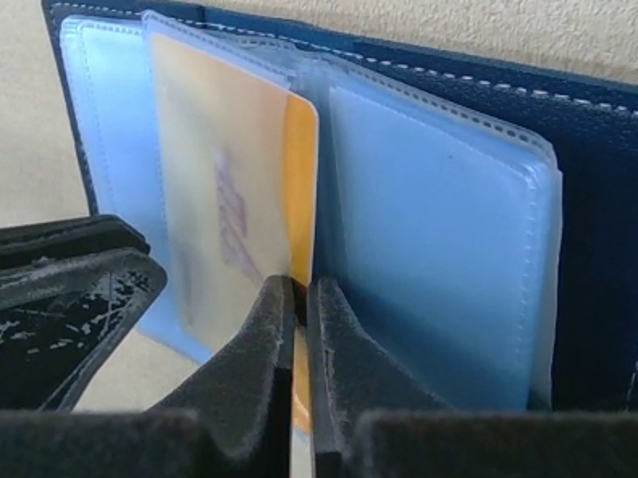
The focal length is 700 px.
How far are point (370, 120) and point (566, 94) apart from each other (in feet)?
0.103

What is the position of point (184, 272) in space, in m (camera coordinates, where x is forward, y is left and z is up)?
(0.179, 0.034, -0.008)

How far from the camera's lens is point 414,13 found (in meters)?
0.115

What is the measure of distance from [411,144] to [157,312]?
0.112 m

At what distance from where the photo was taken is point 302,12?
13.1cm

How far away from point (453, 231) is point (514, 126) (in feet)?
0.062

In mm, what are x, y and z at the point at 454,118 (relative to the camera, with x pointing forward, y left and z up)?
(107, -21, 18)

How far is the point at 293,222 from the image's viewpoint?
13.6 cm

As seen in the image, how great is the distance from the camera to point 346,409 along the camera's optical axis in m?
0.078

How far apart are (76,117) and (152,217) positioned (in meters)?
0.033

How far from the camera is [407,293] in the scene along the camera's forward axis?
0.125 metres

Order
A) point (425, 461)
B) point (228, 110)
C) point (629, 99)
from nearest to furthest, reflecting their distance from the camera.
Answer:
point (425, 461) < point (629, 99) < point (228, 110)

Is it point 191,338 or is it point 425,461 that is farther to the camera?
point 191,338

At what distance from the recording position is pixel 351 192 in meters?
0.126

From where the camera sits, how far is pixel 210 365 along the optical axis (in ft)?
0.312

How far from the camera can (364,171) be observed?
12.1 centimetres

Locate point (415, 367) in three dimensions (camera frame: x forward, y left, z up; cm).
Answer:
(13.1, -1.8, -2.4)

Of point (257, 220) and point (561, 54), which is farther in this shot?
point (257, 220)

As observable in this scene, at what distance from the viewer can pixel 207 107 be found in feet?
0.473

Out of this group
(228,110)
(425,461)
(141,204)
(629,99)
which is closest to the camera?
(425,461)

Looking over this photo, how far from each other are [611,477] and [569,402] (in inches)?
3.67
